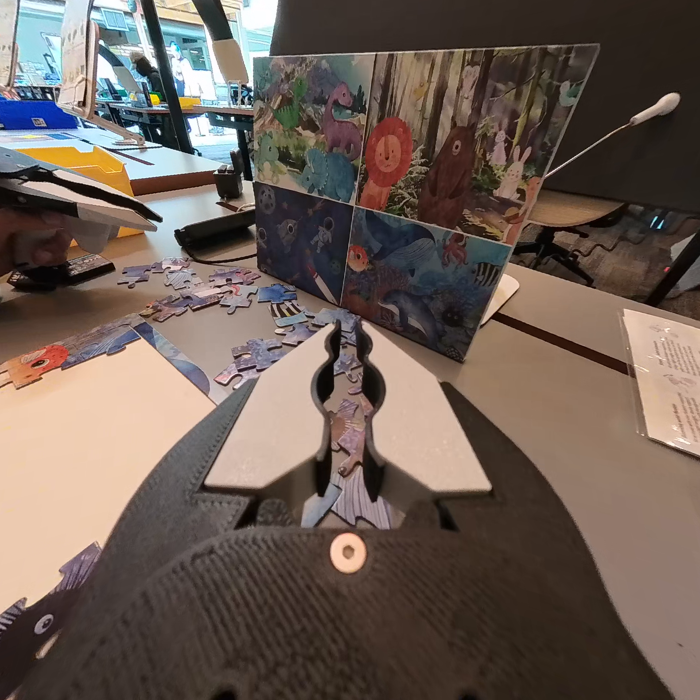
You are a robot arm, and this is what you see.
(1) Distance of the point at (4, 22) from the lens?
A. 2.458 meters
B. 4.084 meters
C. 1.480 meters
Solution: C
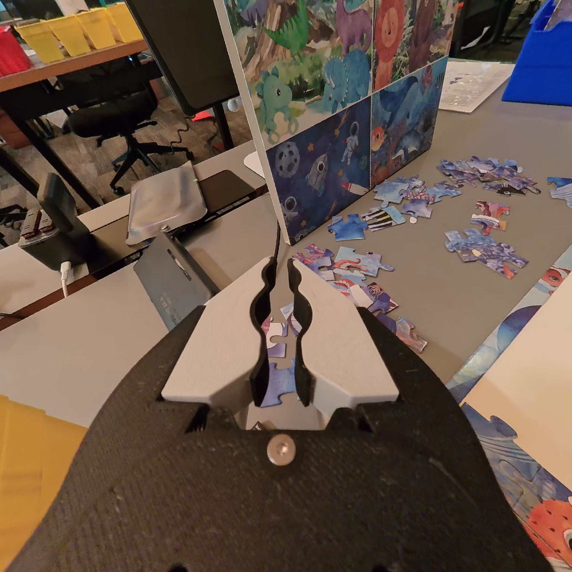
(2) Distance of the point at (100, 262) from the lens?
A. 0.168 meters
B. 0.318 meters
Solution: B
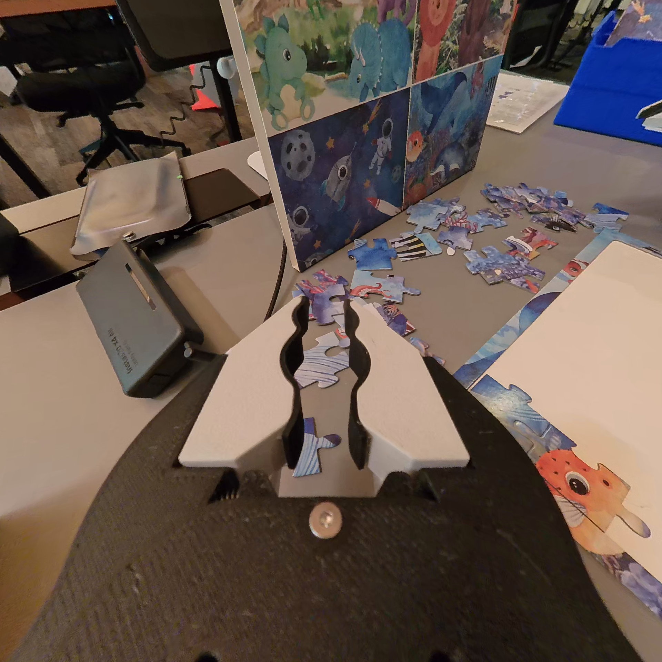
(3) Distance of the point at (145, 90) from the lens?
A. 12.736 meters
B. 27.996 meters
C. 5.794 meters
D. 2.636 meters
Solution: D
